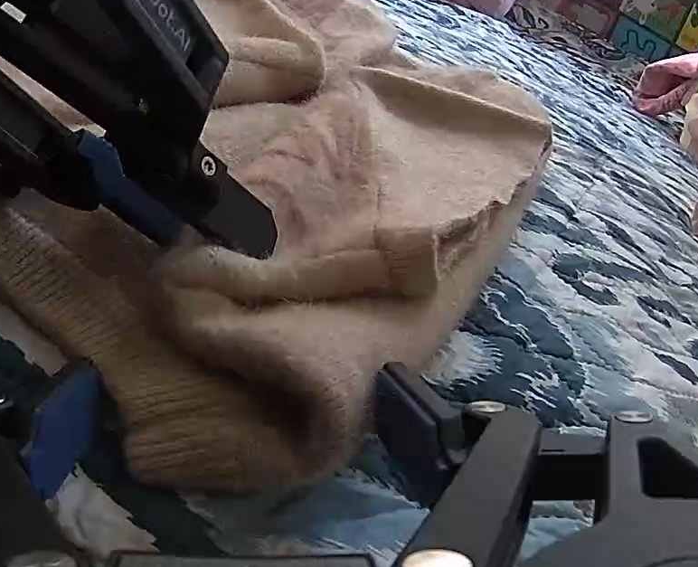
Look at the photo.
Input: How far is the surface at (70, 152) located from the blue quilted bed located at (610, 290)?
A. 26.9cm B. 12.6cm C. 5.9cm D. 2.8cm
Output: A. 26.9cm
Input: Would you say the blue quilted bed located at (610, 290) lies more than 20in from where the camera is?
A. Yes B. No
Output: B. No
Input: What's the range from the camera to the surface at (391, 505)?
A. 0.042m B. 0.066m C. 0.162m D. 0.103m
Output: C. 0.162m
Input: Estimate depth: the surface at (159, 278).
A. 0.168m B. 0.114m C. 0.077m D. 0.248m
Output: A. 0.168m
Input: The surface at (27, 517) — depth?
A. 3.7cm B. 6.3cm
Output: B. 6.3cm
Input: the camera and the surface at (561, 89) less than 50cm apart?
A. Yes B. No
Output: B. No
